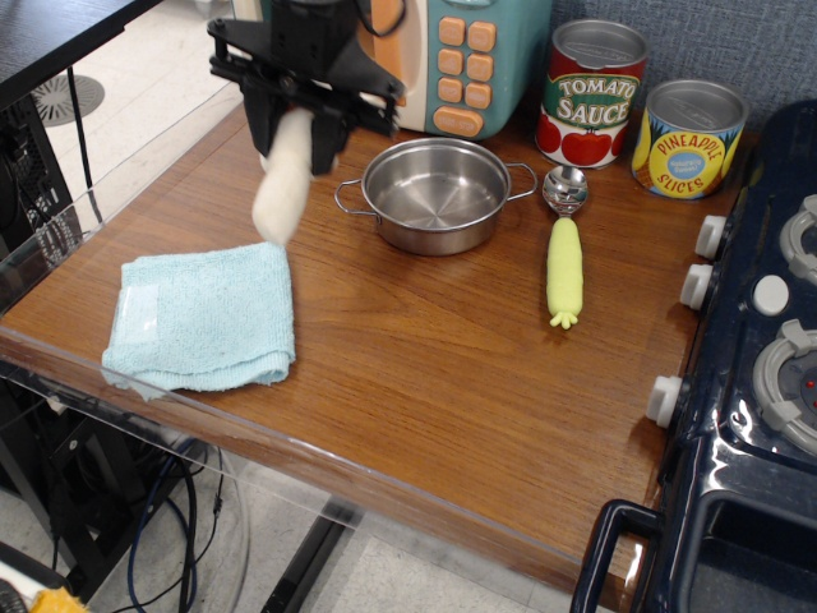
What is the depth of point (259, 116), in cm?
40.1
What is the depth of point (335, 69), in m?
0.377
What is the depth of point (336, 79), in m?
0.373
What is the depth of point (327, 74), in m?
0.373
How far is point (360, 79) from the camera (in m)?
0.376
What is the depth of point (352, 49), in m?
0.387
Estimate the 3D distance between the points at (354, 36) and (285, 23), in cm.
5.0
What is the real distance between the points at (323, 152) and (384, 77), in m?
0.053
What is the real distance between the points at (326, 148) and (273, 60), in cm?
5.2
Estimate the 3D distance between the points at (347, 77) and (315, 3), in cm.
4.9
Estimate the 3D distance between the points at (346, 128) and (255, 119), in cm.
5.1
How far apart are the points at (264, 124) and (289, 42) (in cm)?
5.5
